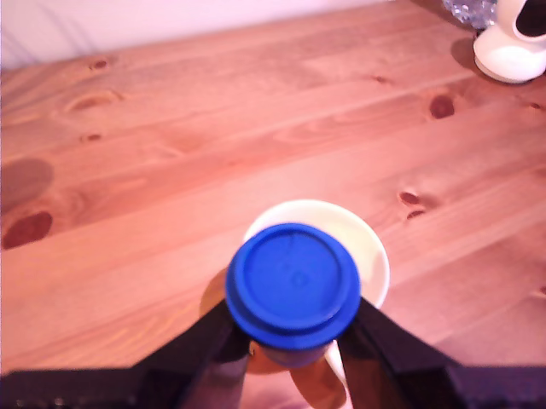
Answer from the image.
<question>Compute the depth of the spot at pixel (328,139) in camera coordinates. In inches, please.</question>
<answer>14.9 inches</answer>
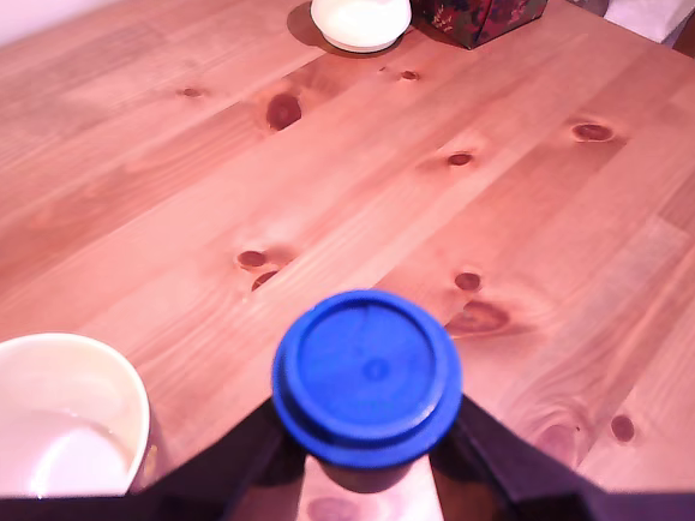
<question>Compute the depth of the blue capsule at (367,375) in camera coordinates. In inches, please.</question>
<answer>3.6 inches</answer>
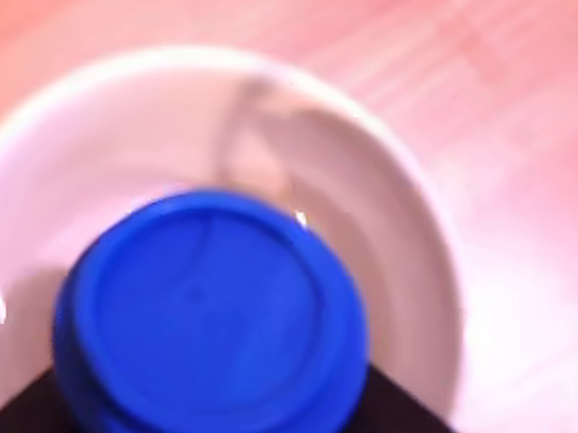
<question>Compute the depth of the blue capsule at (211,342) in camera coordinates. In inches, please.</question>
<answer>3.5 inches</answer>
